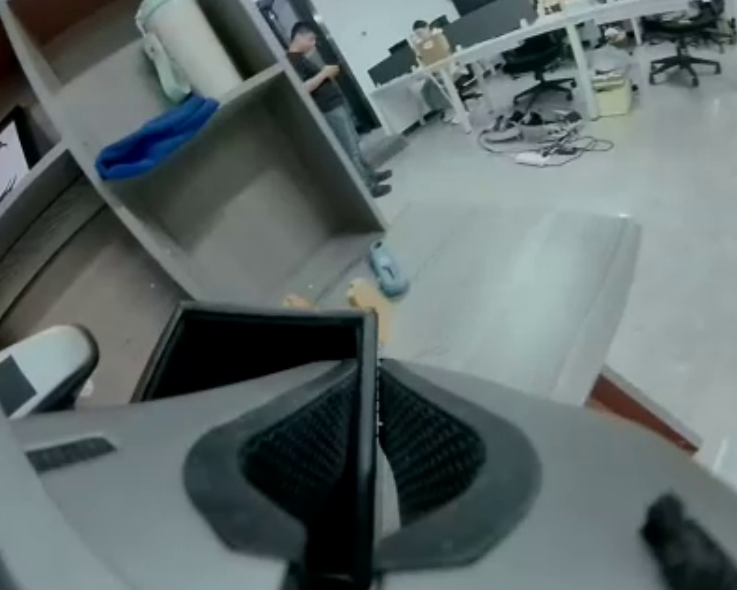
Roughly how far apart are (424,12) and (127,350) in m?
4.664

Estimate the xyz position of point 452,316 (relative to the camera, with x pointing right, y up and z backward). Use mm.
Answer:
(76, -21, -256)

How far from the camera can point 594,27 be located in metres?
1.153

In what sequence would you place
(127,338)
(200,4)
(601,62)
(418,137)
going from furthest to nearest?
(418,137), (601,62), (127,338), (200,4)

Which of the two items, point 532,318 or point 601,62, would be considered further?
point 601,62

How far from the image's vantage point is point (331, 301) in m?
0.372

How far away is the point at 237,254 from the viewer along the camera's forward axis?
17.28 inches

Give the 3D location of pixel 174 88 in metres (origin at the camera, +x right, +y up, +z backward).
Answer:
(-0.252, 0.245, -0.250)

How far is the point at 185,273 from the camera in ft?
0.966

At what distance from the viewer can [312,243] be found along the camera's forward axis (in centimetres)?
50.3

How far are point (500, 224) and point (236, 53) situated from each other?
0.446 metres

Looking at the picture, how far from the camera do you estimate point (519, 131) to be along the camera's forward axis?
167.3 cm

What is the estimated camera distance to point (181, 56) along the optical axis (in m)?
0.232

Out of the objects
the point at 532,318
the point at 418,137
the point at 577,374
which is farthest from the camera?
the point at 418,137

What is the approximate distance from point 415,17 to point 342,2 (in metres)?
1.090

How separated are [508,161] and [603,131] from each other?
685 millimetres

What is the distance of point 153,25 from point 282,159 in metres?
0.278

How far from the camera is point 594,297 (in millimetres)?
186

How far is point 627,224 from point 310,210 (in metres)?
0.452

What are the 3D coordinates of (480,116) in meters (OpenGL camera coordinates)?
(1.210, 1.830, -2.448)

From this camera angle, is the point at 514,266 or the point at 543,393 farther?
the point at 514,266

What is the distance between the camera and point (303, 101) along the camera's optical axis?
0.954 feet

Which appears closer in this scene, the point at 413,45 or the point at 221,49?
the point at 221,49
